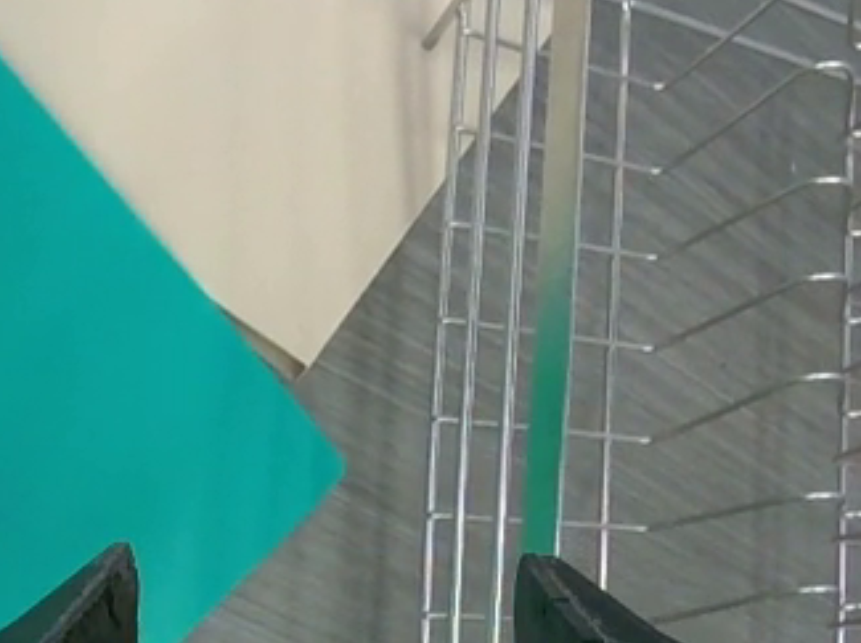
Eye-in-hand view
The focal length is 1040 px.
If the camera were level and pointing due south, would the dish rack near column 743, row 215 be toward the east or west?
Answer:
west
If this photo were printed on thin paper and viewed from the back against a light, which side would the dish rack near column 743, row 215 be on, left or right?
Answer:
left
